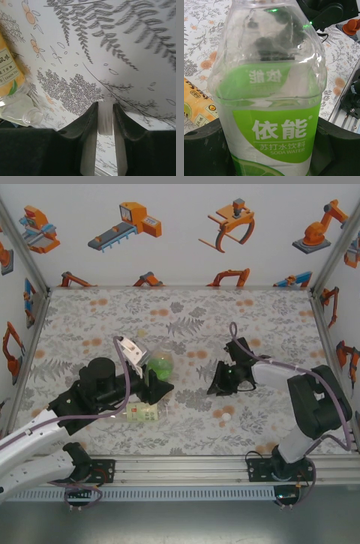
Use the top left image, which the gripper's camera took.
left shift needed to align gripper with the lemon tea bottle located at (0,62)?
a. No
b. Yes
b.
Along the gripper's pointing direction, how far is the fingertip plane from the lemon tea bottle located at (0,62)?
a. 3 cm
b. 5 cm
b.
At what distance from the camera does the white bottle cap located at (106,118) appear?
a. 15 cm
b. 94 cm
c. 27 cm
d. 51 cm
a.
